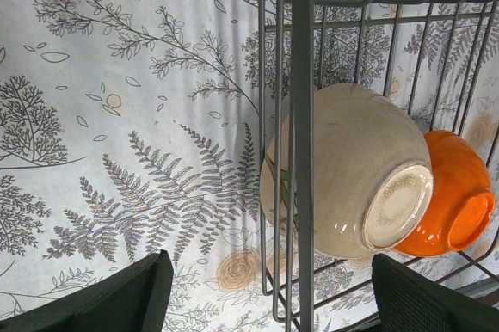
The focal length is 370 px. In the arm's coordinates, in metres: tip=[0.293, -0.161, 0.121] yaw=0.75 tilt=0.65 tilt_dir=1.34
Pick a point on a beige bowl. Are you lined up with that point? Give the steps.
Beige bowl: at (372, 172)
Spot straight below the gripper: (176, 164)
Error right in the picture ~ 0.080 m
Error up in the picture ~ 0.009 m, after correcting for the viewing angle (in raw pixels, the point is below the landing spot)
Picture right, in the arm's axes = (cos(yaw), sin(yaw)) = (cos(0.75), sin(0.75)) = (0.732, 0.682)
Picture up, in the arm's axes = (-sin(yaw), cos(yaw)) = (-0.682, 0.732)
Move = error right * picture right + error up * picture up = 0.080 * (0.732, 0.682) + 0.009 * (-0.682, 0.732) = (0.052, 0.061) m
Target = tip + move = (0.293, -0.161) + (0.052, 0.061) = (0.345, -0.100) m
Distance to move = sqrt(0.052**2 + 0.061**2) = 0.080 m
Lined up (within 0.02 m)? 0.080 >= 0.02, so no
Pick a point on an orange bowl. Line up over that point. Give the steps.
Orange bowl: at (453, 224)
Spot straight below the gripper: (176, 164)
Error right in the picture ~ 0.183 m
Error up in the picture ~ -0.059 m
Picture right, in the arm's axes = (cos(yaw), sin(yaw)) = (cos(0.75), sin(0.75)) = (0.732, 0.682)
Picture up, in the arm's axes = (-sin(yaw), cos(yaw)) = (-0.682, 0.732)
Move = error right * picture right + error up * picture up = 0.183 * (0.732, 0.682) + (-0.059) * (-0.682, 0.732) = (0.174, 0.082) m
Target = tip + move = (0.293, -0.161) + (0.174, 0.082) = (0.467, -0.079) m
Distance to move = sqrt(0.174**2 + 0.082**2) = 0.192 m
Lined up before the move (within 0.02 m)? 0.192 >= 0.02, so no
